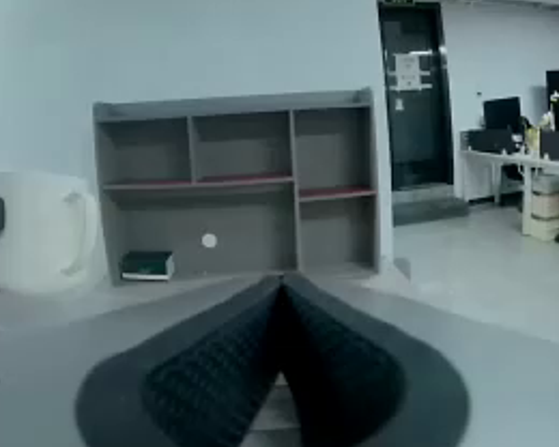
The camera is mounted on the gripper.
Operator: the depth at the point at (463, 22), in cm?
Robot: Roughly 344.2 cm from the viewpoint.
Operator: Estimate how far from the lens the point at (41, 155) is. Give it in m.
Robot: 1.104 m or so.
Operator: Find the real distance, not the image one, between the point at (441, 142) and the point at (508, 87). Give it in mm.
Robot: About 1335 mm, straight-line.
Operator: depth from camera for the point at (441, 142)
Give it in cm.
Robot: Estimated at 394.4 cm.
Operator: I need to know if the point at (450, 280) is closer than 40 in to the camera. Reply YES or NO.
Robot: NO
